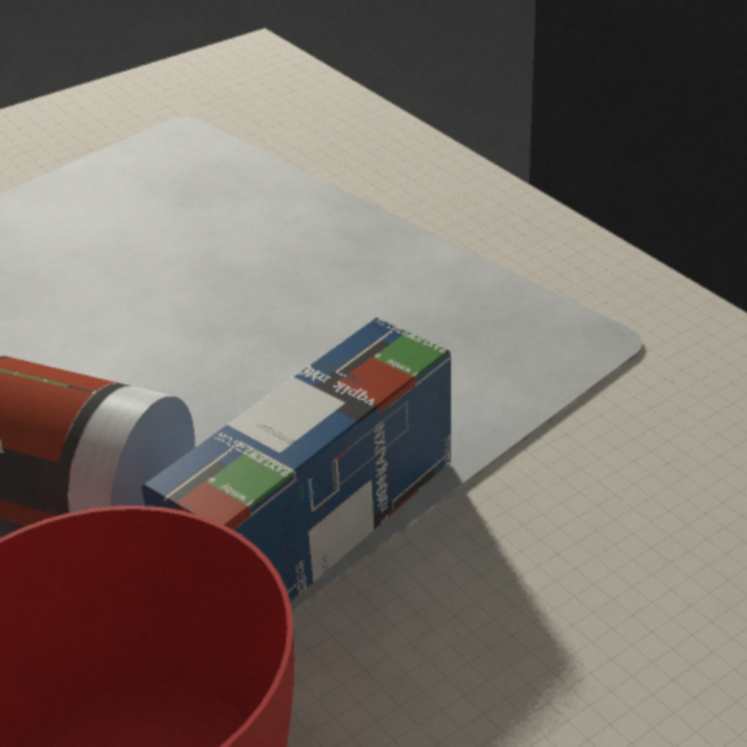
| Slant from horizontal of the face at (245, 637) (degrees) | 80 deg |
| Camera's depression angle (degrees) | 38 deg |
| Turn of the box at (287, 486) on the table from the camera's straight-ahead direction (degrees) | 42 deg |
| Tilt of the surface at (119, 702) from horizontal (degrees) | 0 deg |
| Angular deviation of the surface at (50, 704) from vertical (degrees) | 15 deg |
